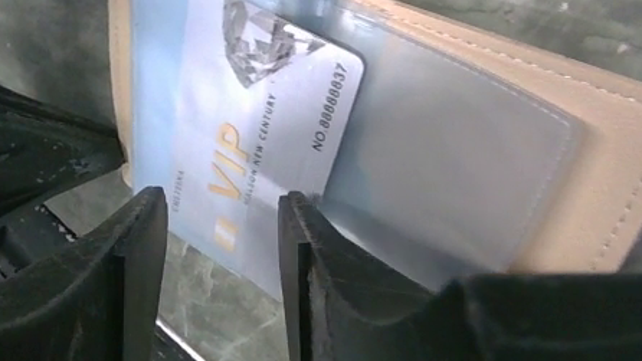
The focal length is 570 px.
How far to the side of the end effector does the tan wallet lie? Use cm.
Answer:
Around 7.5 cm right.
